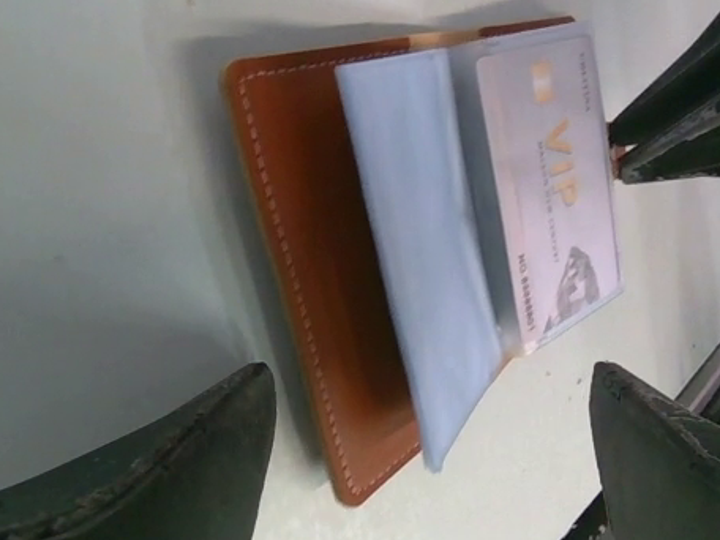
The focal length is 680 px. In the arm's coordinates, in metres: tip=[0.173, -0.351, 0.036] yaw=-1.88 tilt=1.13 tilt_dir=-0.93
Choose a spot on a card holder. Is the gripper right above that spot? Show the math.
Card holder: at (281, 90)
Going straight down, the gripper lands at: (411, 377)
Gap right in the image ≈ -0.024 m
Gap up in the image ≈ 0.062 m
Image right, in the arm's axes = (cos(yaw), sin(yaw)) = (cos(-1.88), sin(-1.88)) = (-0.304, -0.953)
Image up, in the arm's axes = (-sin(yaw), cos(yaw)) = (0.953, -0.304)
Move = gap right * image right + gap up * image up = -0.024 * (-0.304, -0.953) + 0.062 * (0.953, -0.304) = (0.066, 0.004) m
New position = tip + move = (0.173, -0.351) + (0.066, 0.004) = (0.239, -0.347) m
Distance to move = sqrt(0.066^2 + 0.004^2) = 0.066 m
Lined up (within 0.02 m)? 0.066 >= 0.02, so no
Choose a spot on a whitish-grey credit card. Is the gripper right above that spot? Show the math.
Whitish-grey credit card: at (537, 79)
Going straight down, the gripper lands at: (411, 377)
Gap right in the image ≈ 0.064 m
Gap up in the image ≈ 0.080 m
Image right, in the arm's axes = (cos(yaw), sin(yaw)) = (cos(-1.88), sin(-1.88)) = (-0.304, -0.953)
Image up, in the arm's axes = (-sin(yaw), cos(yaw)) = (0.953, -0.304)
Move = gap right * image right + gap up * image up = 0.064 * (-0.304, -0.953) + 0.080 * (0.953, -0.304) = (0.057, -0.085) m
New position = tip + move = (0.173, -0.351) + (0.057, -0.085) = (0.230, -0.436) m
Distance to move = sqrt(0.057^2 + (-0.085)^2) = 0.102 m
Lined up (within 0.02 m)? 0.102 >= 0.02, so no
